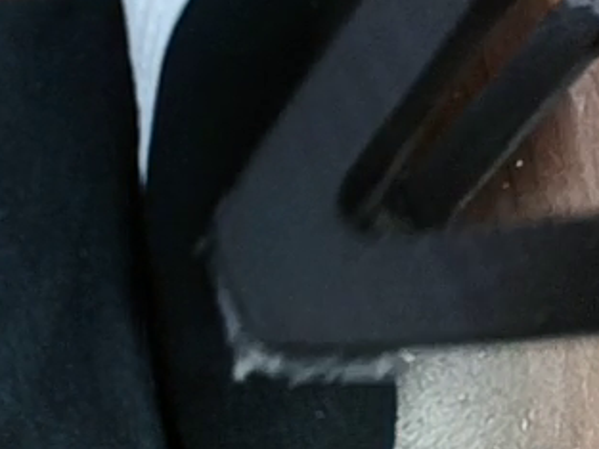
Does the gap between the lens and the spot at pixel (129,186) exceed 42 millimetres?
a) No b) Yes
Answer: b)
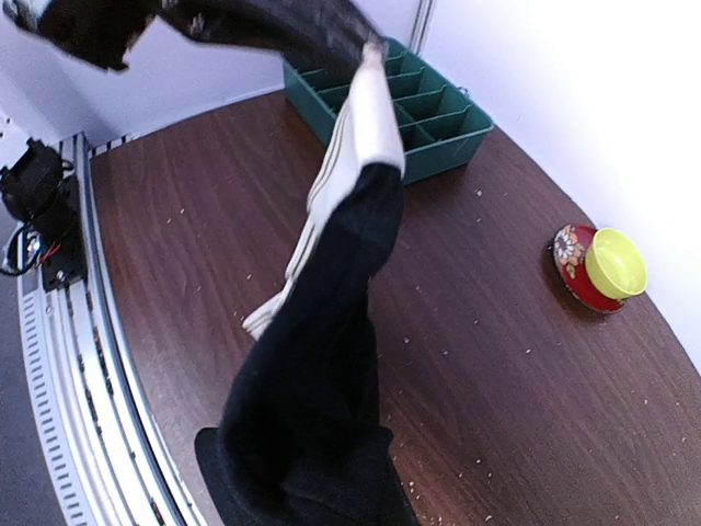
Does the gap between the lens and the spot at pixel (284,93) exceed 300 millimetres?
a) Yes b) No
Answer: a)
